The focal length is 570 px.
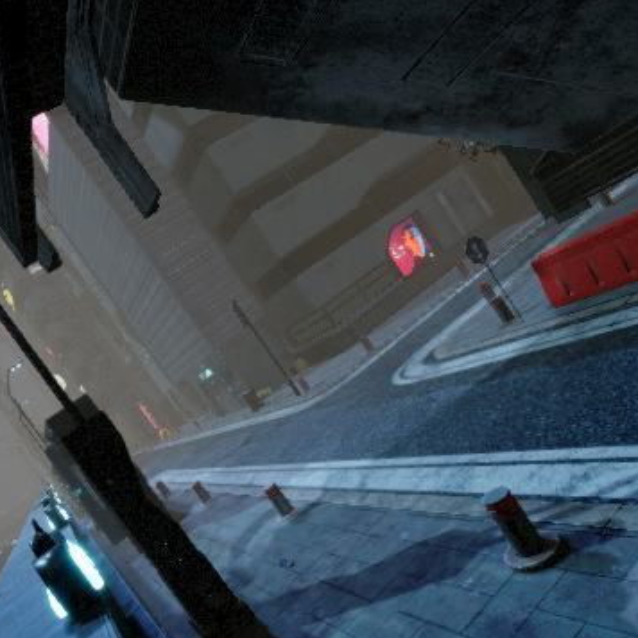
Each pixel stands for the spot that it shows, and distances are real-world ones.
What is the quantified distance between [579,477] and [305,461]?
6.83 meters

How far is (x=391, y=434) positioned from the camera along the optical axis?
986 centimetres

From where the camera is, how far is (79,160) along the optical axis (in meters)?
24.2

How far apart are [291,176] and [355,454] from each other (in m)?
17.8

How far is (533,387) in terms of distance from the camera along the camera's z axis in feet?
26.7

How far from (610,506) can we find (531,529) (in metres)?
0.67

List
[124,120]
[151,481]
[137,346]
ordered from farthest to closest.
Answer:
1. [137,346]
2. [124,120]
3. [151,481]

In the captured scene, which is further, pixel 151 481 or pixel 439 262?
pixel 439 262

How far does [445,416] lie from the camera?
9113 millimetres

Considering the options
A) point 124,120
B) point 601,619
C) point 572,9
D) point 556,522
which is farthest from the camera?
point 124,120

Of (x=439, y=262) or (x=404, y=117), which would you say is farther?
(x=439, y=262)

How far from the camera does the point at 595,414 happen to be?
6.40m

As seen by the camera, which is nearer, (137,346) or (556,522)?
(556,522)

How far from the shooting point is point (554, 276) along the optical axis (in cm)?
1068

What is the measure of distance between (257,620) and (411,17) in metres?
6.24

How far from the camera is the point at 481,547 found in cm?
522

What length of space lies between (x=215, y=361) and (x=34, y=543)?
2277 cm

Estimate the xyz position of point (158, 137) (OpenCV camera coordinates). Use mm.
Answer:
(-6938, -7603, 24890)

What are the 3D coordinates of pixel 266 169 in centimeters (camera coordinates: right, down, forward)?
(-224, -577, 2358)

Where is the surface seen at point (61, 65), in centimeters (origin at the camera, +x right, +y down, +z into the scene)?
(-257, -248, 575)

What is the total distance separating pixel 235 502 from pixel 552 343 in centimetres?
682

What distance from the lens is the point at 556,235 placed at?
18221 millimetres

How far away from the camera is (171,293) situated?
24587mm
